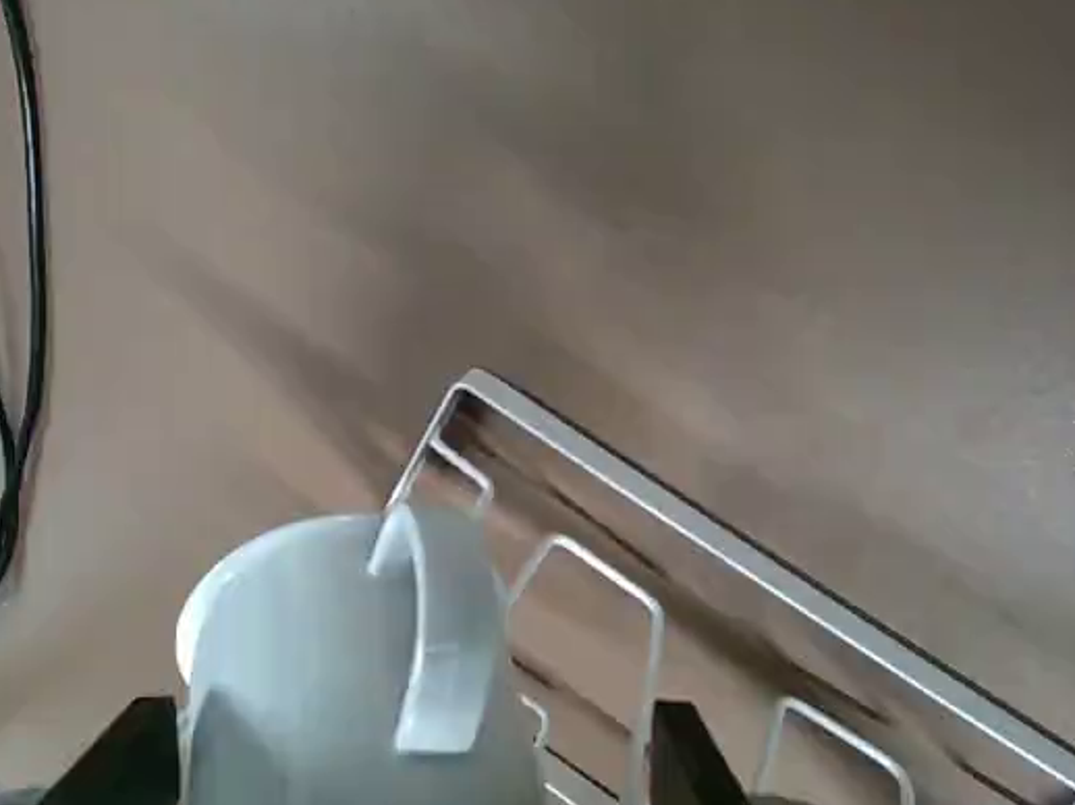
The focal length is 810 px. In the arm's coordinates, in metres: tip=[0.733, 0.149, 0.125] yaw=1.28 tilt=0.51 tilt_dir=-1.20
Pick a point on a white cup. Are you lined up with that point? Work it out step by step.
White cup: at (368, 739)
Going straight down, the gripper lands at: (419, 711)
Offset right in the picture ≈ 0.006 m (measured in the arm's xy plane; from this camera angle, the point appears left of the landing spot)
Offset up in the picture ≈ 0.021 m (measured in the arm's xy plane; from this camera angle, the point appears below the landing spot)
Picture right, in the arm's axes = (cos(yaw), sin(yaw)) = (cos(1.28), sin(1.28)) = (0.287, 0.958)
Picture up, in the arm's axes = (-sin(yaw), cos(yaw)) = (-0.958, 0.287)
Move = offset right × picture right + offset up × picture up = 0.006 × (0.287, 0.958) + 0.021 × (-0.958, 0.287) = (-0.018, 0.012) m
New position = tip + move = (0.733, 0.149) + (-0.018, 0.012) = (0.715, 0.161) m
Distance to move = √((-0.018)² + 0.012²) = 0.022 m
Lined up (within 0.02 m)? 0.022 ≥ 0.02, so no
